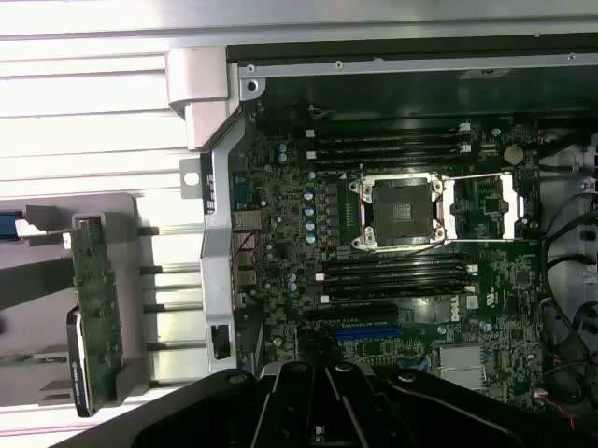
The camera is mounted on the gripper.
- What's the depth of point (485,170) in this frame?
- roughly 0.362 metres
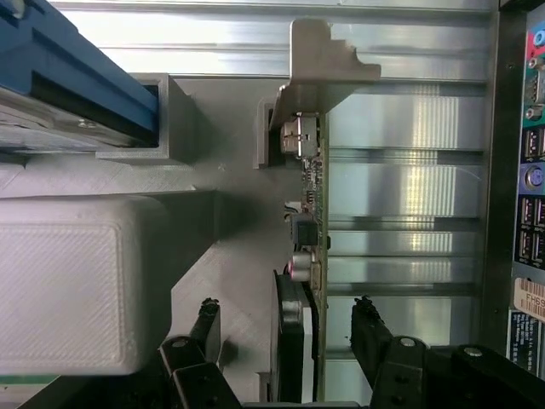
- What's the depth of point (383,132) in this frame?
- roughly 0.195 metres
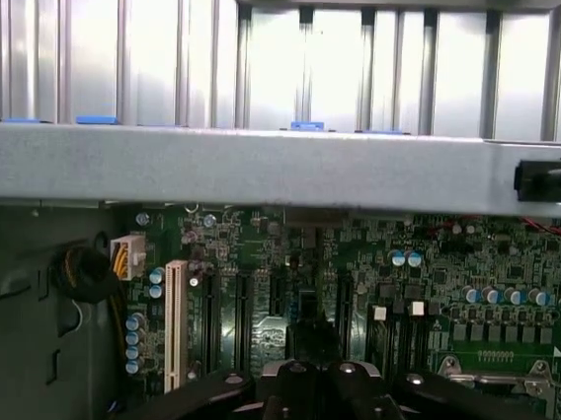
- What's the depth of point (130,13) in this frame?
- roughly 0.248 metres
